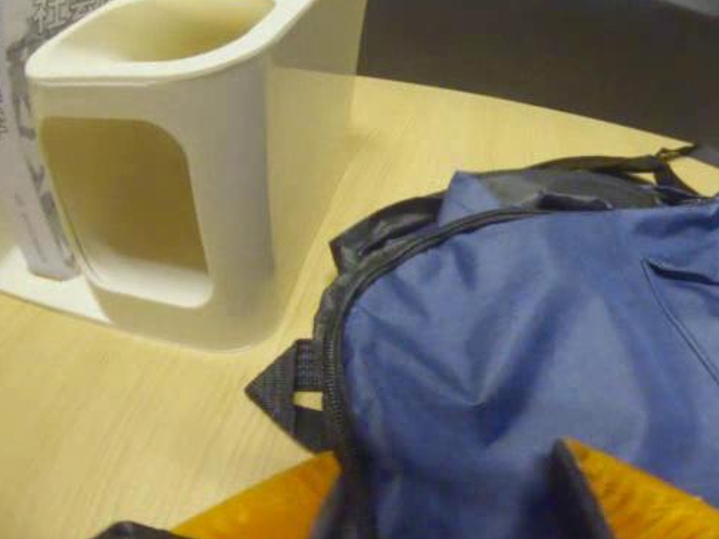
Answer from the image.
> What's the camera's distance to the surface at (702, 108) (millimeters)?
The depth is 486 mm.
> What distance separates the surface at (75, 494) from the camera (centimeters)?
Roughly 18.2 cm.
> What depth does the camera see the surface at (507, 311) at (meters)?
0.206 m, roughly.
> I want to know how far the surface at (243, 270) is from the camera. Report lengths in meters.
About 0.220 m.
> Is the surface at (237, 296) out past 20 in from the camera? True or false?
false
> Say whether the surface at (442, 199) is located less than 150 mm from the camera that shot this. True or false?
false
